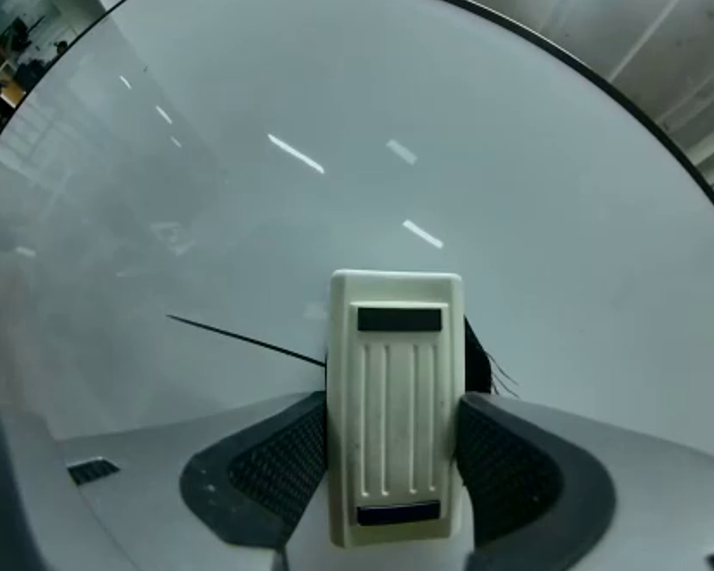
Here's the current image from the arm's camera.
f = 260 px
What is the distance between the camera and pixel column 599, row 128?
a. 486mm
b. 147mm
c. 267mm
b
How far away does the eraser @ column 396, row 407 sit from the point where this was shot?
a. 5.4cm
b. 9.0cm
b
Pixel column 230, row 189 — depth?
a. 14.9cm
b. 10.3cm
a
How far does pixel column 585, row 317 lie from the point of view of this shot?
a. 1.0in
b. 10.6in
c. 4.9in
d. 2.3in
c
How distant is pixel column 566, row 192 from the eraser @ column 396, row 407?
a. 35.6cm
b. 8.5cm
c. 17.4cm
c
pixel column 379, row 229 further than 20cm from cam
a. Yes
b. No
b
